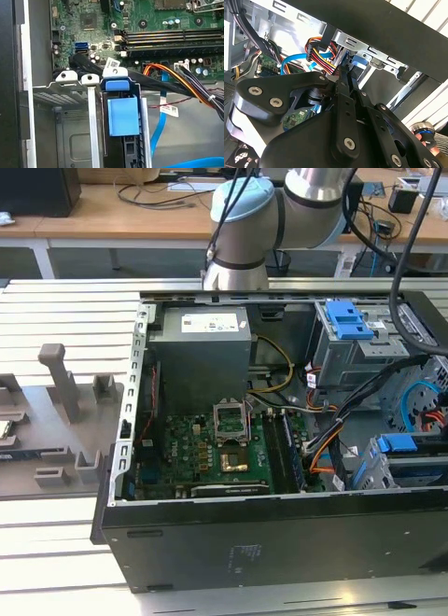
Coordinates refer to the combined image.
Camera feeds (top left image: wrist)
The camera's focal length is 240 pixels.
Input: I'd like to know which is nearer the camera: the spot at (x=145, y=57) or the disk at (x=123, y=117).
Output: disk at (x=123, y=117)
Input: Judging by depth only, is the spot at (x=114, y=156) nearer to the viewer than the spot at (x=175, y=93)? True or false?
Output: true
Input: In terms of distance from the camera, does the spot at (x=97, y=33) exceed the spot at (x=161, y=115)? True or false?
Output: true
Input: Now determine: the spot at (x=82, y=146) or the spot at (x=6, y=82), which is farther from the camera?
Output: spot at (x=82, y=146)
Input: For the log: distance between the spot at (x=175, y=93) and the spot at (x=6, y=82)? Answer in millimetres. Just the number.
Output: 182
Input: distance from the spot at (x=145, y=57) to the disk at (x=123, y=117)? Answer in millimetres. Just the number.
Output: 161
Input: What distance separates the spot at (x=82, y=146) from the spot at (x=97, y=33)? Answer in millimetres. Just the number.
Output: 150
